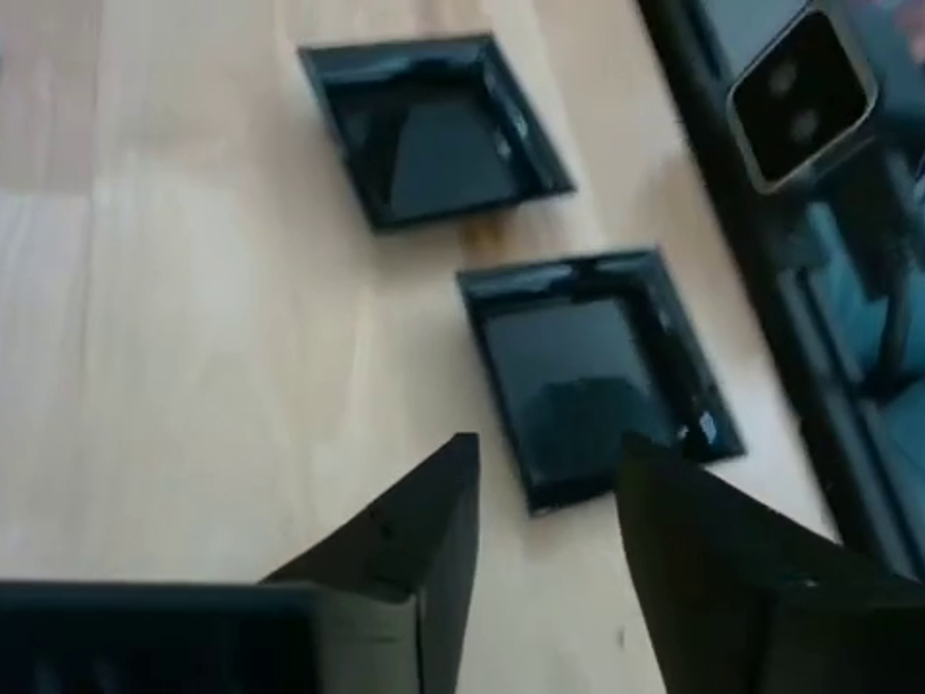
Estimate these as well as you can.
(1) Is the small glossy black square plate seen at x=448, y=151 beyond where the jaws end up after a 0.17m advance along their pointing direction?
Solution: No
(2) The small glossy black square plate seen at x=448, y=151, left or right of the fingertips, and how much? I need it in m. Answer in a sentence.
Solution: The TCP must translate sideways to align with the small glossy black square plate seen at x=448, y=151, by 0.018m left.
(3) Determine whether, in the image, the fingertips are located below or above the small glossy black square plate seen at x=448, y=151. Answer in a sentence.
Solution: In the image, the fingertips are below the small glossy black square plate seen at x=448, y=151.
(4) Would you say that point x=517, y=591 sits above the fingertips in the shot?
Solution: No.
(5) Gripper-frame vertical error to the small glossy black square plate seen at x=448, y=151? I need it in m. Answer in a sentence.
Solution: To bring the jaws onto the small glossy black square plate seen at x=448, y=151 vertically in the wrist view, the gripper should travel 0.049m up.
